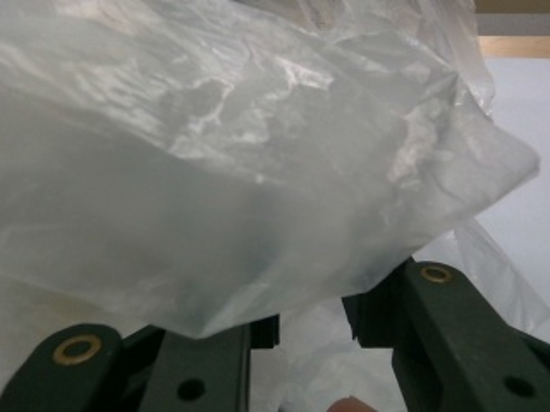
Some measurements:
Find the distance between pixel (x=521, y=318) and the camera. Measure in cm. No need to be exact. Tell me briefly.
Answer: Close to 15 cm.
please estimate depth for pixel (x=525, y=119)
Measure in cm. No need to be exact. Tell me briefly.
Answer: About 25 cm.
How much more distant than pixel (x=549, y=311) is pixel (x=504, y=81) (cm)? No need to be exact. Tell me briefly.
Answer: Just about 13 cm.
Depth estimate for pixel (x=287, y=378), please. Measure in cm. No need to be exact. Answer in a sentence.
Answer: That's 15 cm.
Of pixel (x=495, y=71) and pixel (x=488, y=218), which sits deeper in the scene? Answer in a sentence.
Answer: That would be pixel (x=495, y=71).
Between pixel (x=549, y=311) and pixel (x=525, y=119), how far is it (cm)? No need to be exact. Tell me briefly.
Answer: Somewhere around 15 cm.
